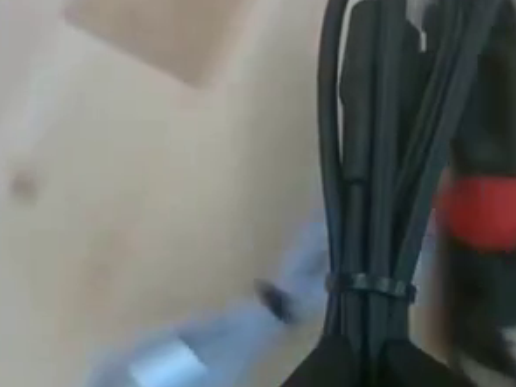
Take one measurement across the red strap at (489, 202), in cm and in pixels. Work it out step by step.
Physical size: about 2.0 cm
Edge pixels: (489, 177), (489, 249)
Size in the image = 249 - 177 = 72 px
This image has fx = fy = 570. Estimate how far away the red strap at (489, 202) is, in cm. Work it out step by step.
Depth = focal length * physical size / size in the image = 570 * 2.0 / 72 = 15.8 cm
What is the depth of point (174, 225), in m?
0.172
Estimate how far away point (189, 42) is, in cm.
17.0
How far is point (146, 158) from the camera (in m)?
0.170
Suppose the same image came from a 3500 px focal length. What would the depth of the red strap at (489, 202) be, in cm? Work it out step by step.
Depth = focal length * physical size / size in the image = 3500 * 2.0 / 72 = 97.2 cm
